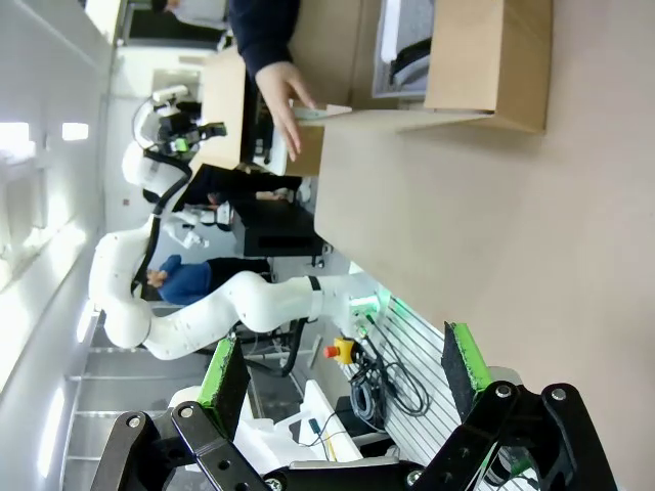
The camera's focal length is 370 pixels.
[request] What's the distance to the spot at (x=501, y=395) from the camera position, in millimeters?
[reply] About 92 millimeters.
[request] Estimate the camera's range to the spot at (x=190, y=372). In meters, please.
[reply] About 3.695 meters.
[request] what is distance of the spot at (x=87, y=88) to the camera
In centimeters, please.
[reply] About 355.4 centimeters.
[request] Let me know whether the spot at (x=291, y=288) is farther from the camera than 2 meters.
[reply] No.
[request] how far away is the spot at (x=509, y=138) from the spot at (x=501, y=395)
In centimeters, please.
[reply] About 44.9 centimeters.
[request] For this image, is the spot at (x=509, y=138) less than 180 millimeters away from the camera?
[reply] No.
